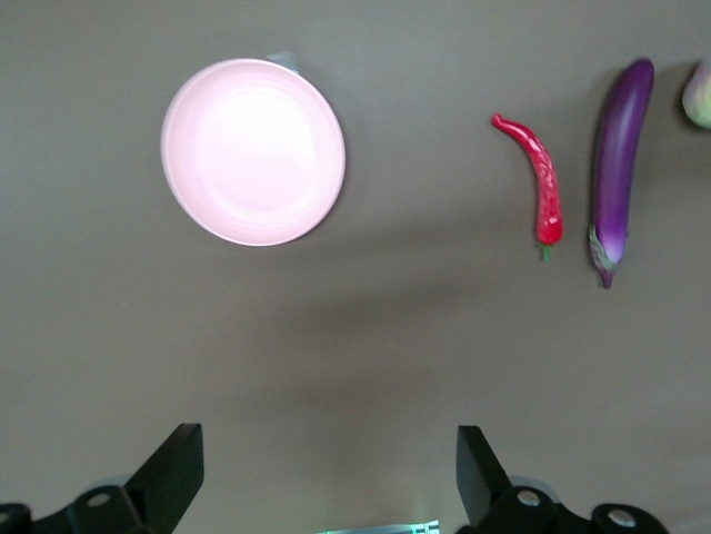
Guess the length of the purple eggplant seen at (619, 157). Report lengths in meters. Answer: around 0.226 meters
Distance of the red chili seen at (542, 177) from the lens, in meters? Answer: I'd say 0.480 meters.
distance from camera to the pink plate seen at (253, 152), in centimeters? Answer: Somewhere near 48.2 centimeters.
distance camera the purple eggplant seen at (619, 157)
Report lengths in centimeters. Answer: Close to 45.8 centimeters.
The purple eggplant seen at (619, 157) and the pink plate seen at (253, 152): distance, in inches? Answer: Somewhere around 15.7 inches.
